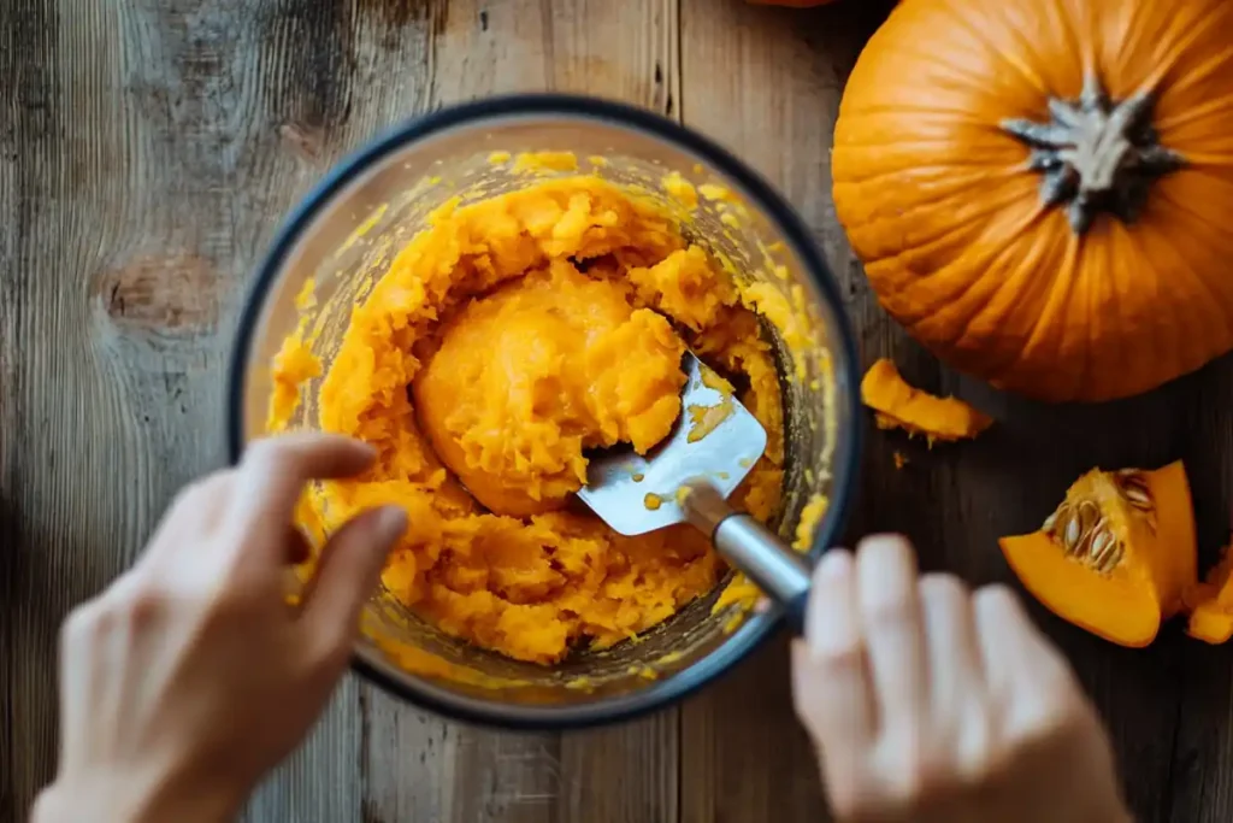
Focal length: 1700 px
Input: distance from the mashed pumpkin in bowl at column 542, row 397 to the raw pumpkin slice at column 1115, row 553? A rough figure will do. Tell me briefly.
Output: ~25 centimetres
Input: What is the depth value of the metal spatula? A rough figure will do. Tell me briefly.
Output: 67 centimetres.
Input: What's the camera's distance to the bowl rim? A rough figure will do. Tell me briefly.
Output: Depth: 63 centimetres.
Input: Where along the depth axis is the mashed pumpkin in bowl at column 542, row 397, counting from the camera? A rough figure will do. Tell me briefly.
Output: 69 centimetres or so.
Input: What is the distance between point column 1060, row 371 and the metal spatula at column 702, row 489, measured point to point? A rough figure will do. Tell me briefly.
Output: ~15 centimetres
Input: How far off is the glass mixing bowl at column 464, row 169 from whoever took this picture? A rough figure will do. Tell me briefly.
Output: It's roughly 68 centimetres from the lens.
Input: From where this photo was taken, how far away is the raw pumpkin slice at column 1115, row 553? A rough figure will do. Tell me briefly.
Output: Looks like 72 centimetres.
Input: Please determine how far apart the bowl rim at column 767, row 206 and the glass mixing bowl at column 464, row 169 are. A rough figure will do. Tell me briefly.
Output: Best guess: 13 centimetres.
